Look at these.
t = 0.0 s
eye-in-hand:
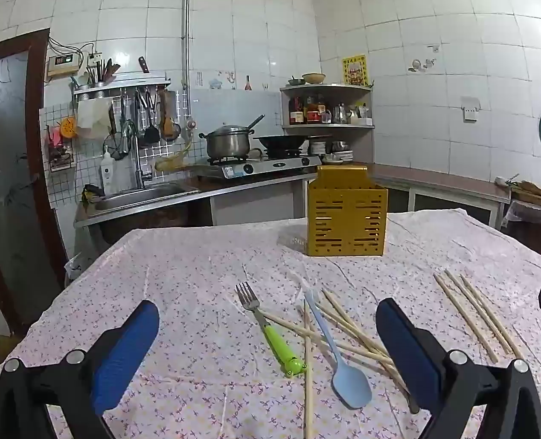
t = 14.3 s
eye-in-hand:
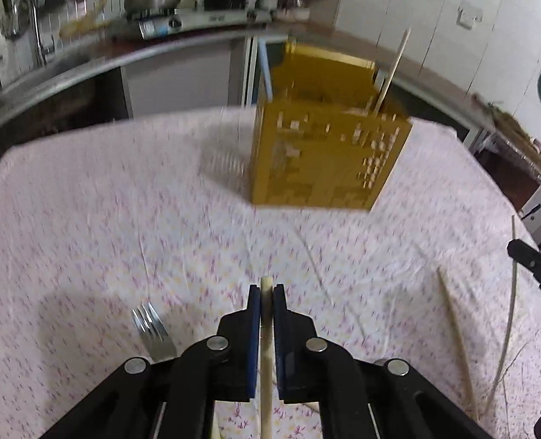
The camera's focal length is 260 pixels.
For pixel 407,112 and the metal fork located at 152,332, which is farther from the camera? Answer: pixel 407,112
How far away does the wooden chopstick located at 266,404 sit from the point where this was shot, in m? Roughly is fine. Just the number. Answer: 0.1
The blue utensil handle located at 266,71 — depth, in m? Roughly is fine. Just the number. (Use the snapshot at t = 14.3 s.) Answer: 0.2
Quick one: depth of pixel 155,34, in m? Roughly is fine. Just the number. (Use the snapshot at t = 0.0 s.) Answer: 1.3
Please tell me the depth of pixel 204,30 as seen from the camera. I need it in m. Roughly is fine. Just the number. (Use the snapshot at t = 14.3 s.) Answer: 0.9
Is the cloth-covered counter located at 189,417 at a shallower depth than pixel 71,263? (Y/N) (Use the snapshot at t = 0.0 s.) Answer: Y.
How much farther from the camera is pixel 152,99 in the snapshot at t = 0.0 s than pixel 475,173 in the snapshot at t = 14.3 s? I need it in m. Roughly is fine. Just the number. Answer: 0.9
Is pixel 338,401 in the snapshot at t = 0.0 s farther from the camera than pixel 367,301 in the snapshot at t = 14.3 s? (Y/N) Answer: N.
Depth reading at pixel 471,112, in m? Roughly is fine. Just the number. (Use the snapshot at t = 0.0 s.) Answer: 1.3
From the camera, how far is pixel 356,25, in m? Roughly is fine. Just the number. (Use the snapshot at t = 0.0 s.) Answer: 1.8
